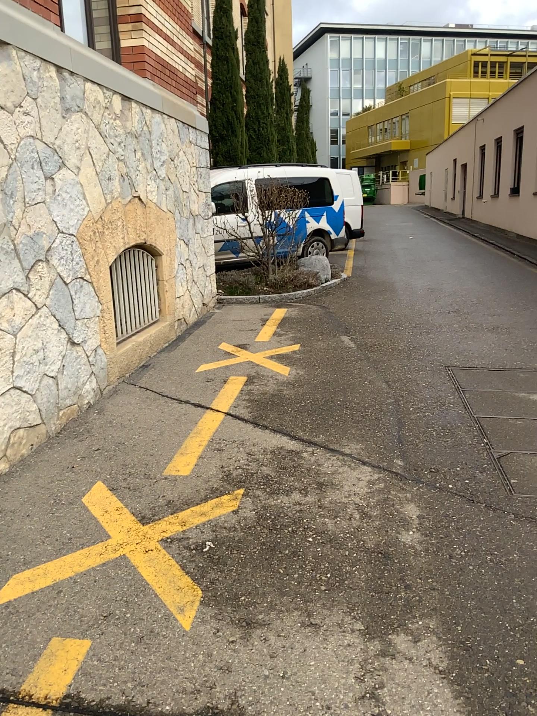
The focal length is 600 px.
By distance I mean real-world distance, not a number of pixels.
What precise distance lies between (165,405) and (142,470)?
1.01 meters

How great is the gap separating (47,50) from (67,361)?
190 centimetres

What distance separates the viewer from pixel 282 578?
2.35m

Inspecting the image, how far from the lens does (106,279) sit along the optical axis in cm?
448

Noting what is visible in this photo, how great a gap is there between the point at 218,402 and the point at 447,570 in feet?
7.36

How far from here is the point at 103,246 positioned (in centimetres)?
444

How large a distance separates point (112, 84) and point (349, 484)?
329 centimetres

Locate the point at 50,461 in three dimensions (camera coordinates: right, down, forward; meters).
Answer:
(-1.24, 0.64, 3.40)

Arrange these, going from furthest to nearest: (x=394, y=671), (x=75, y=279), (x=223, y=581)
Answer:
1. (x=75, y=279)
2. (x=223, y=581)
3. (x=394, y=671)

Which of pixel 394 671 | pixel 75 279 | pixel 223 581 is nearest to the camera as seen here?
pixel 394 671

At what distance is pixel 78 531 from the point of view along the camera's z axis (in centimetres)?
267

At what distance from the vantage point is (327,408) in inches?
165

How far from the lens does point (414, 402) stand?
4250 mm

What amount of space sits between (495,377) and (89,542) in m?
3.42

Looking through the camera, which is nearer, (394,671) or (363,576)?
(394,671)

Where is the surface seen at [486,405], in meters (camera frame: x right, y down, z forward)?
(1.54, 0.39, 4.18)

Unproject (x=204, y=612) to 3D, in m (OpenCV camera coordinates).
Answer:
(-0.23, 0.96, 2.18)

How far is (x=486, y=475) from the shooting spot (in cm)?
320

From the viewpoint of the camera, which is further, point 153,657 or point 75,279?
point 75,279

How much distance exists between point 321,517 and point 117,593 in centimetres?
98

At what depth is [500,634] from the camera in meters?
2.05

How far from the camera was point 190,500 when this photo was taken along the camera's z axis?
9.71ft

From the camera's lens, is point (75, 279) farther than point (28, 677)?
Yes
